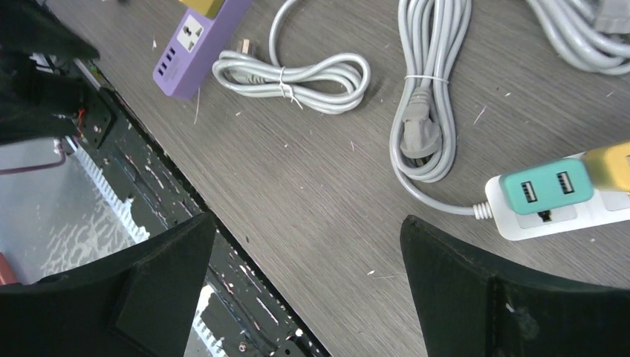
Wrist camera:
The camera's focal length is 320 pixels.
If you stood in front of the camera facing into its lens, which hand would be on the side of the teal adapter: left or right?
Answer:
left
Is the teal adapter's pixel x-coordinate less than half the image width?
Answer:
no
